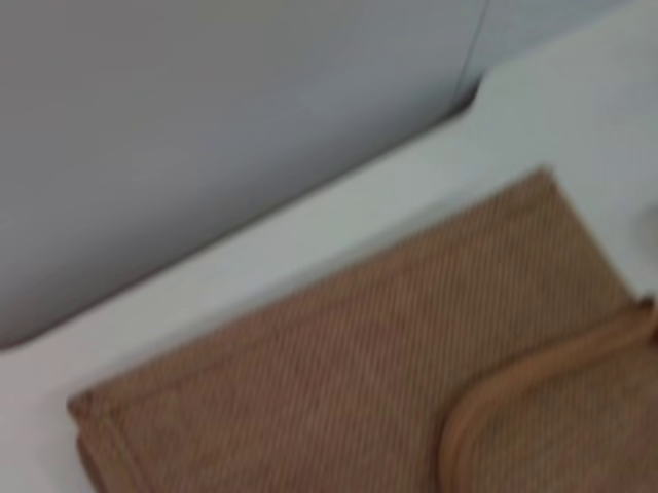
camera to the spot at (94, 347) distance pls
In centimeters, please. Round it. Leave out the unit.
31
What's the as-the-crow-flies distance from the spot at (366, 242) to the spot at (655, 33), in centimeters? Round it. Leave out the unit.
31
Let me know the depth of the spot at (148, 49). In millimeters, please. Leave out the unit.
250
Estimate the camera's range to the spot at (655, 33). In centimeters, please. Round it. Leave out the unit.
48
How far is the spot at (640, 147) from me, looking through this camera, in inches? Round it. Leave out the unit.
16
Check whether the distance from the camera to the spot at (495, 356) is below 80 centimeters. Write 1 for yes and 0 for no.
1
